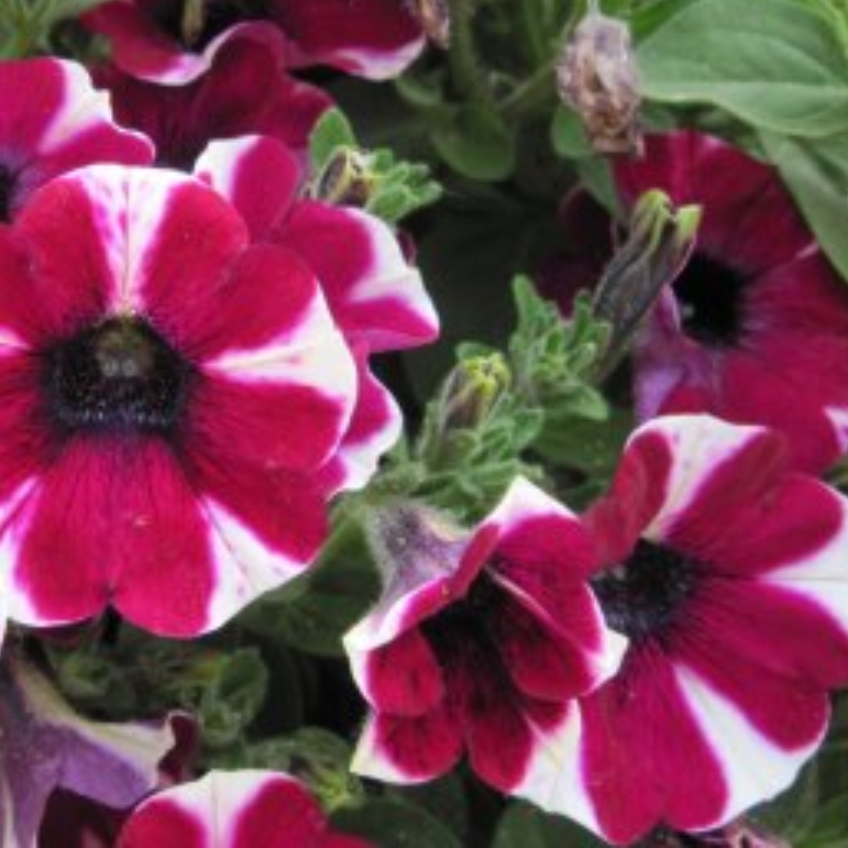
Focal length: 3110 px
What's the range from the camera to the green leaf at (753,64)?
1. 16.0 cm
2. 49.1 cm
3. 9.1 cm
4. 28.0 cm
2. 49.1 cm
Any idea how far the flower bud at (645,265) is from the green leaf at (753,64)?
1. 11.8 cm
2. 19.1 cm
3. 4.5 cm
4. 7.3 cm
3. 4.5 cm
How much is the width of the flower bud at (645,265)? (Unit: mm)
9 mm
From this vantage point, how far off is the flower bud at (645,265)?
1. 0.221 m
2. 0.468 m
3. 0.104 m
2. 0.468 m
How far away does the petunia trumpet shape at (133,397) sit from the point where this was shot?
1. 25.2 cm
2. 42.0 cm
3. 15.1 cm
2. 42.0 cm
